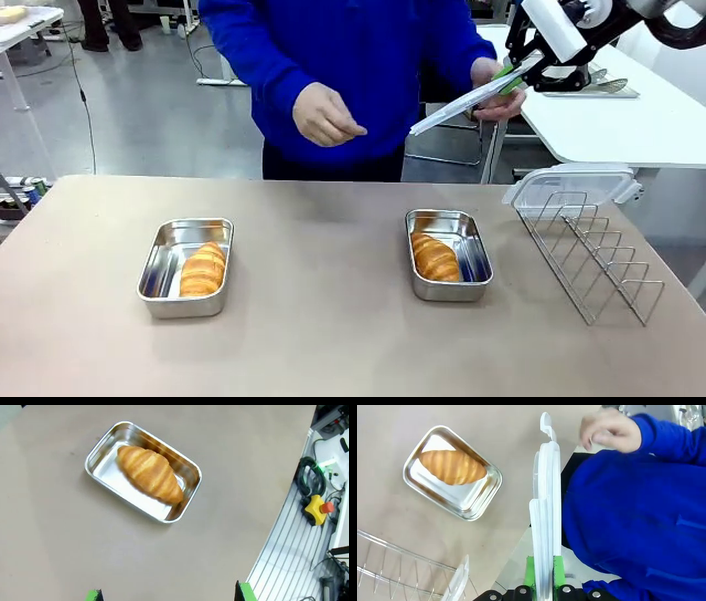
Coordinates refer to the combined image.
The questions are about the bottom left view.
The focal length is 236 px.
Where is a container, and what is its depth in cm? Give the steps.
Position in the image: (111, 472)
Endpoints: (98, 442), (190, 501)
Size in pixels = √((190 − 98)² + (501 − 442)²) = 109 px
Real size ≈ 20.3 cm
Distance = focal length × real size ÷ size in pixels = 236 × 20.3 ÷ 109 = 44.0 cm
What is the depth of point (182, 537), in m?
0.45
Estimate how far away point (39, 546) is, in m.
0.37
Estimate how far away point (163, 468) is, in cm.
41.2
